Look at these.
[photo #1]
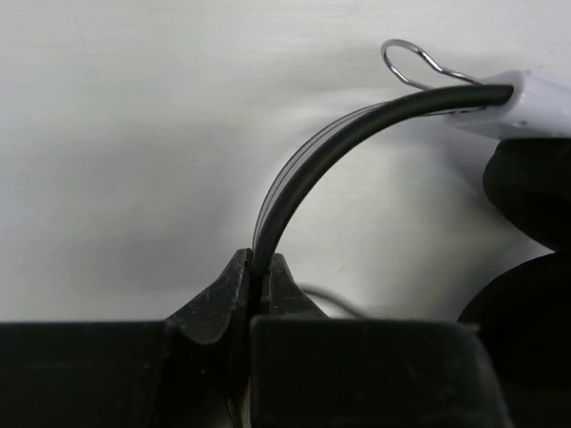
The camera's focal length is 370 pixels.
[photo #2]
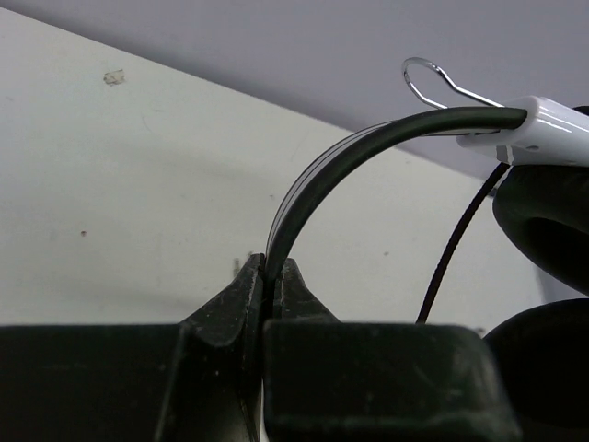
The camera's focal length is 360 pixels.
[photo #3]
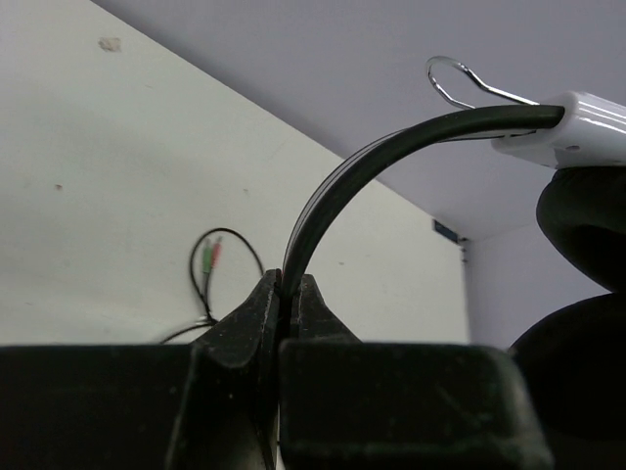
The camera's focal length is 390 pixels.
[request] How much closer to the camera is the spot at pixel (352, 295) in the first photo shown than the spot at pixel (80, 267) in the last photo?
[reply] 19.6 cm.
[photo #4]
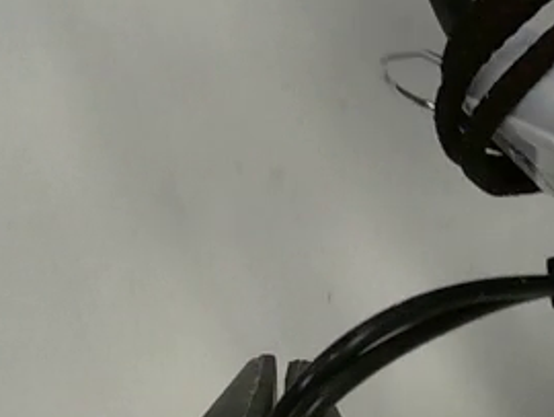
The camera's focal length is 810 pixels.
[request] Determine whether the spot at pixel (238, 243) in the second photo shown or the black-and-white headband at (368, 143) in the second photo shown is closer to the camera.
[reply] The black-and-white headband at (368, 143) in the second photo shown.
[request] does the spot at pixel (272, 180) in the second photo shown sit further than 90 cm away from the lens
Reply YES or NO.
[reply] NO.
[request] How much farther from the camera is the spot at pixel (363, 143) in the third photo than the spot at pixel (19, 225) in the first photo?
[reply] 53.0 cm.
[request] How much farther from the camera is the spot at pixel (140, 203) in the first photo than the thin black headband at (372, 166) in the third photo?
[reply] 7.6 cm.
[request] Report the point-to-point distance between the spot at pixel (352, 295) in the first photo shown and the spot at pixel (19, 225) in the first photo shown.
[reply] 18.2 cm.
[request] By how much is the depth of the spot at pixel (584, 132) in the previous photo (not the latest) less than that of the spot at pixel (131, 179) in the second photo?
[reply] 32.5 cm.
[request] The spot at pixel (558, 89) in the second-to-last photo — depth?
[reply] 56.8 cm.
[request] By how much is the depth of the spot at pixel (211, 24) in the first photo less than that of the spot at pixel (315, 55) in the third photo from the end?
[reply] 31.9 cm.
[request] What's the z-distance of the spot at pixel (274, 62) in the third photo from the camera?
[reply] 57.9 cm.
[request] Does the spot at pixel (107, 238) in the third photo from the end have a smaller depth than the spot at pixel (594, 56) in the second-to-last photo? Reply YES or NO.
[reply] YES.
